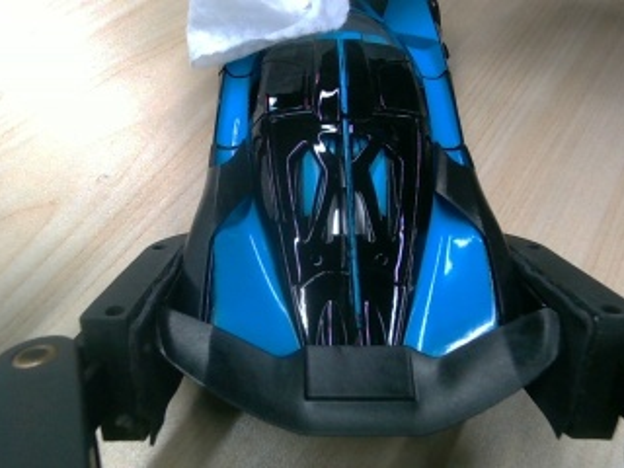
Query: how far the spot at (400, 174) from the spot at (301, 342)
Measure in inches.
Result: 1.6 inches
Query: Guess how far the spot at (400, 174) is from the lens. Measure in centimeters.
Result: 9.1 centimeters
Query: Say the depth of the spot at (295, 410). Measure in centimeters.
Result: 6.3 centimeters
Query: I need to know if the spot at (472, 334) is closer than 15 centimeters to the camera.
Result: Yes
